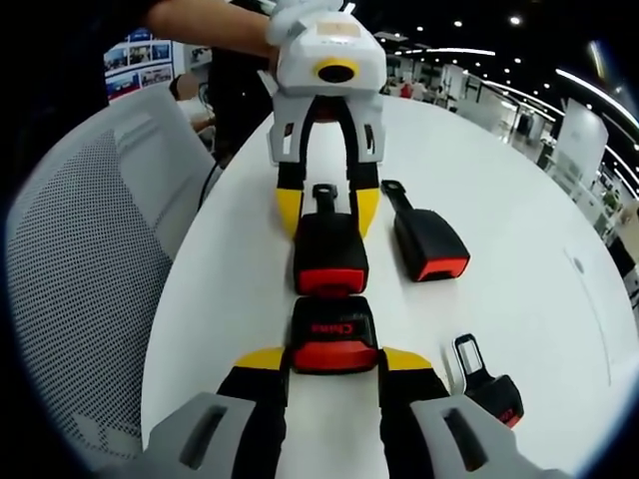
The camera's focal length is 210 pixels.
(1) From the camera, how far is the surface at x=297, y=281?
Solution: 13.9 centimeters.
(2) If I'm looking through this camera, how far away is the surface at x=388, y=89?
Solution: 407.9 centimeters.
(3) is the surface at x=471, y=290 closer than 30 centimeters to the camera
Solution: Yep.
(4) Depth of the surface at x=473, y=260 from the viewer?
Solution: 18.1 centimeters.
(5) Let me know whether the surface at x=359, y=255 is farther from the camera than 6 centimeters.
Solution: Yep.
